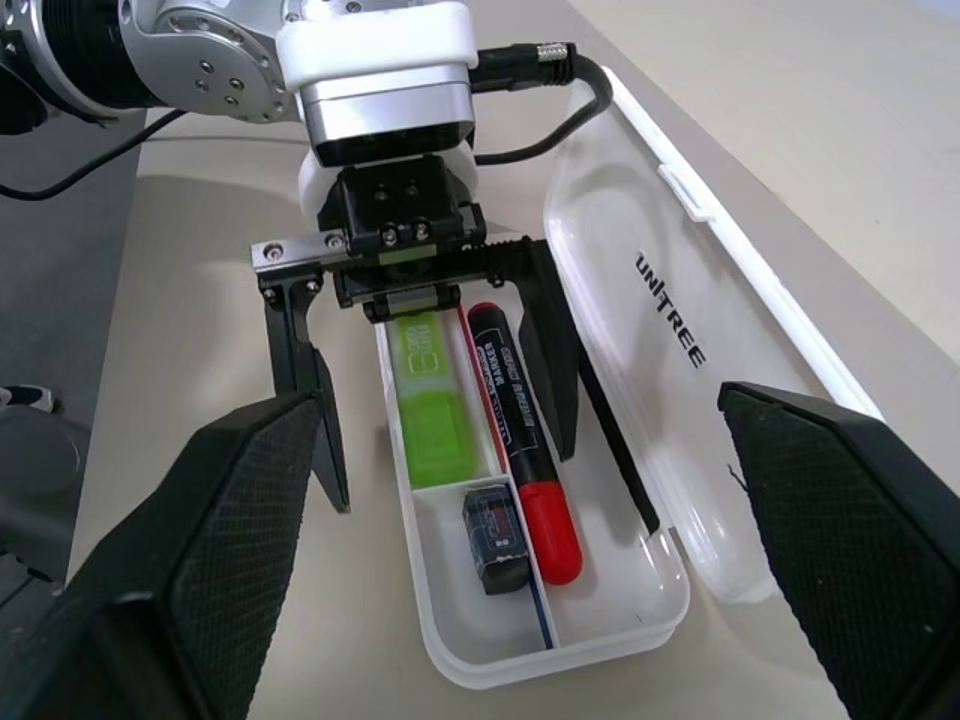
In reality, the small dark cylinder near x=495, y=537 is 18 millimeters wide.
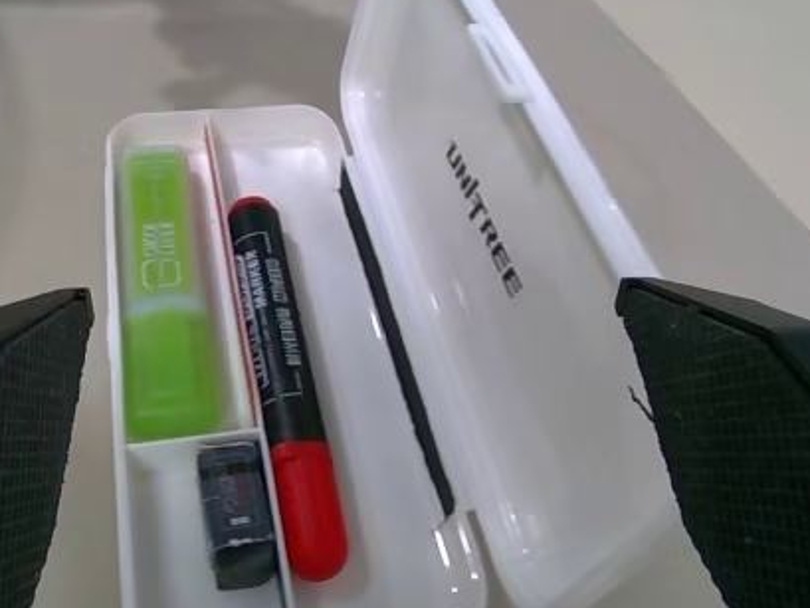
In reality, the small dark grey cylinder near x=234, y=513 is 16 millimeters wide.
